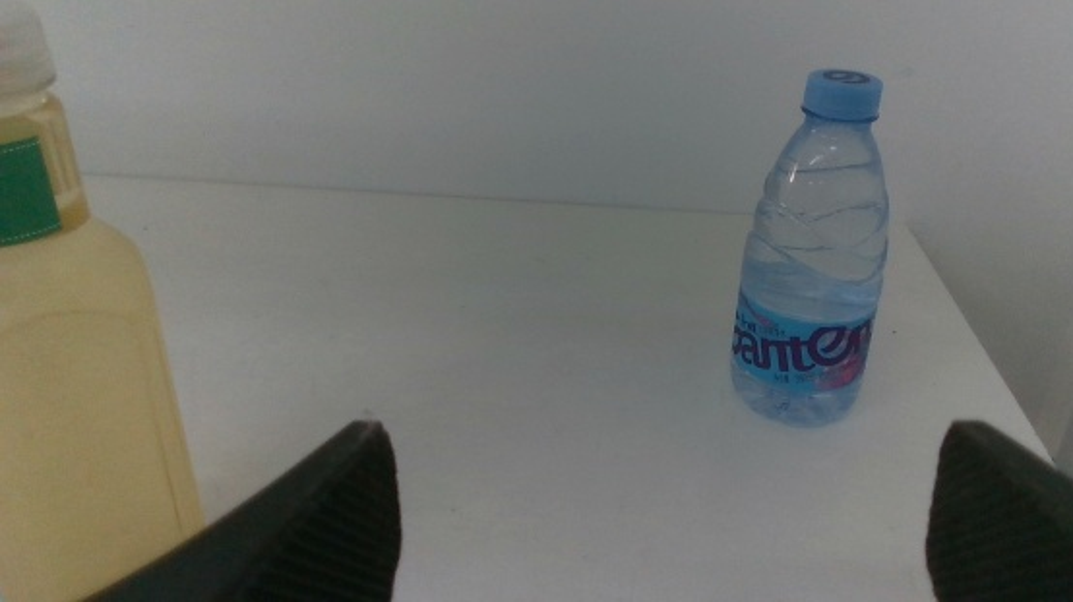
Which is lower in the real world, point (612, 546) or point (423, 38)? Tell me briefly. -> Point (612, 546) is lower.
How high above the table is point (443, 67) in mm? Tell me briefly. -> It's 86 mm up.
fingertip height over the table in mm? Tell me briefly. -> The tips are 173 mm up.
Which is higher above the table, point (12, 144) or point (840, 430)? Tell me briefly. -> Point (12, 144) is higher.
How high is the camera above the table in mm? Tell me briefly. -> The camera is at 254 mm.
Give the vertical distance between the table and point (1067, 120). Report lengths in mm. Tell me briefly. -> Its height is 88 mm.
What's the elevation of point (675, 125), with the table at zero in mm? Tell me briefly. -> Its height is 60 mm.
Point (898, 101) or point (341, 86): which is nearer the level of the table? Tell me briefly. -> Point (341, 86) is lower.
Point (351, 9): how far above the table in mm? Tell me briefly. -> Its height is 120 mm.
